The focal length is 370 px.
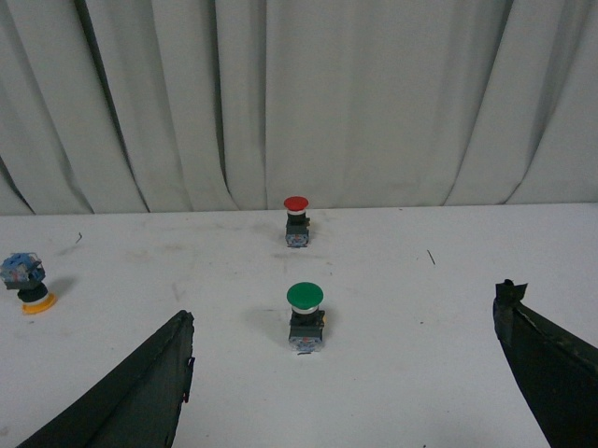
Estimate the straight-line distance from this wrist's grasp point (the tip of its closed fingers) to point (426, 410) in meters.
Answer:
0.314

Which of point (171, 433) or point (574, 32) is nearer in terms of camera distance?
point (171, 433)

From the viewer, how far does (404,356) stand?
0.406 metres

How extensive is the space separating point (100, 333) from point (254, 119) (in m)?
0.376

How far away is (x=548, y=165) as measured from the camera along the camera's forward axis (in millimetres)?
631

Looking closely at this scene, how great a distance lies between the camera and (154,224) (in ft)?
2.214

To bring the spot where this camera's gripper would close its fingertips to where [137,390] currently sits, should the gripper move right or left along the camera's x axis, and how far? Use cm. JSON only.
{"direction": "left", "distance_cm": 3.9}

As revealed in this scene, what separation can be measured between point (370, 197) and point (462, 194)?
0.170 metres

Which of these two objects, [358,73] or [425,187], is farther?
[425,187]

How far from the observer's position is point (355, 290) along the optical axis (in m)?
0.504

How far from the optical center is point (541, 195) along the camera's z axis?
0.677m

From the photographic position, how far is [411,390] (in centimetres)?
37.0

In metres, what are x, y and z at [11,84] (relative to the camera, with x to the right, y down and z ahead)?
(-0.440, -0.220, 0.563)

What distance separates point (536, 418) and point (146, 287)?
0.515m

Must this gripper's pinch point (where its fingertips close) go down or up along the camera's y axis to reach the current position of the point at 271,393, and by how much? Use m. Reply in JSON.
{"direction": "down", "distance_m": 0.144}

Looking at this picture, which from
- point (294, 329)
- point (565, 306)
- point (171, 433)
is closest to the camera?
point (171, 433)

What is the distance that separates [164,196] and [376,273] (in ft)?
1.339

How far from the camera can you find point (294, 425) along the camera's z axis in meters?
0.343

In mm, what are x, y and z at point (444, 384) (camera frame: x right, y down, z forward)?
(147, 158, 376)

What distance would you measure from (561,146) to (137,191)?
2.412ft

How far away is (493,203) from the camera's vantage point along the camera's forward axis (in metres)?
0.692

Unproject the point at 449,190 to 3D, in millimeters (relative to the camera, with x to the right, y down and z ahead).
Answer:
(273, -69, 675)

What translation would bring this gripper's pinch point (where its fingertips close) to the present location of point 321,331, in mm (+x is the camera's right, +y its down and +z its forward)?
(16, 89, 301)

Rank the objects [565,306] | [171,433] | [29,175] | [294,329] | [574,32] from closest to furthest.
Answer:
[171,433], [294,329], [565,306], [574,32], [29,175]

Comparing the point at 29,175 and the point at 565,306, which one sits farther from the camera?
the point at 29,175

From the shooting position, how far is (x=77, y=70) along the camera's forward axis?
21.49 inches

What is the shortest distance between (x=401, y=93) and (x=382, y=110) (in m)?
0.036
